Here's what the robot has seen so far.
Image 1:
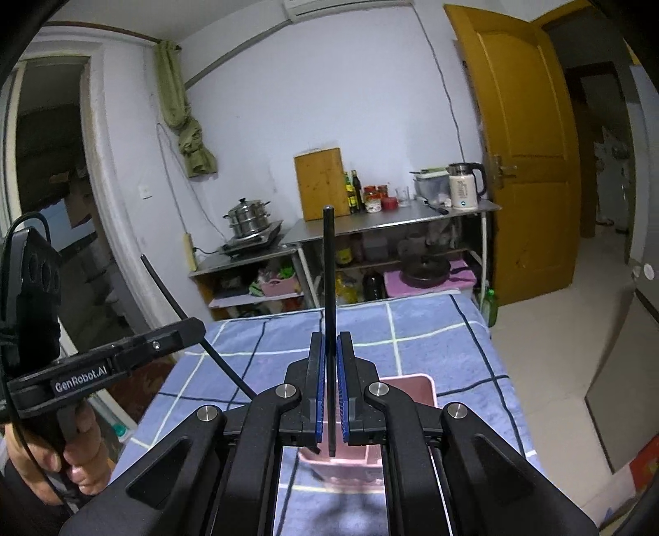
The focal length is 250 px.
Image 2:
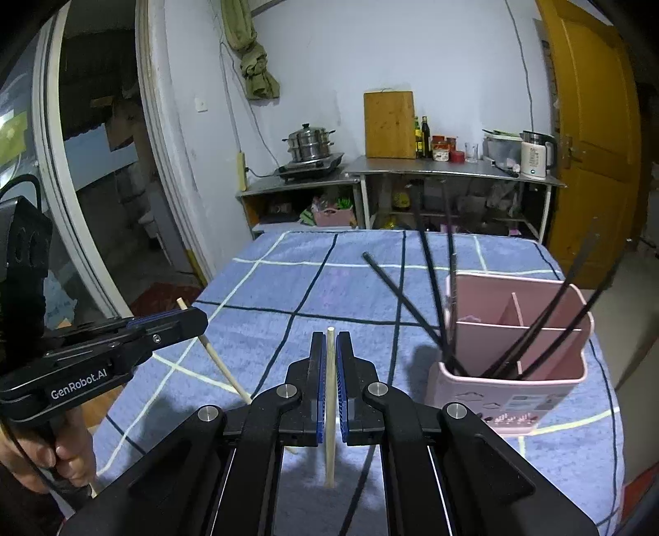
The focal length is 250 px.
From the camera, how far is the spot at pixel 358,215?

129.2cm

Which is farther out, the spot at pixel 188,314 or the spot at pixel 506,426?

the spot at pixel 506,426

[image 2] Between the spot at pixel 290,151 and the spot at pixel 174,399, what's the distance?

137.8cm

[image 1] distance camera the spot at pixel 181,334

14.1cm

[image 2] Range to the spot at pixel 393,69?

111.0cm

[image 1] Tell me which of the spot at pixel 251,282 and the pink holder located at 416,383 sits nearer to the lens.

the pink holder located at 416,383

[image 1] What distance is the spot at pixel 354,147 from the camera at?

145.4cm

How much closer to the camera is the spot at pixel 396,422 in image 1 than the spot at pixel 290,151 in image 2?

126.6cm

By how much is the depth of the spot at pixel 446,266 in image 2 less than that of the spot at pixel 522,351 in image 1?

58.8cm

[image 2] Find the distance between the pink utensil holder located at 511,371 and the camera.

16.3cm

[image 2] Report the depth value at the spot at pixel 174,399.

29.2cm

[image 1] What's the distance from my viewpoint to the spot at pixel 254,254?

136.9cm

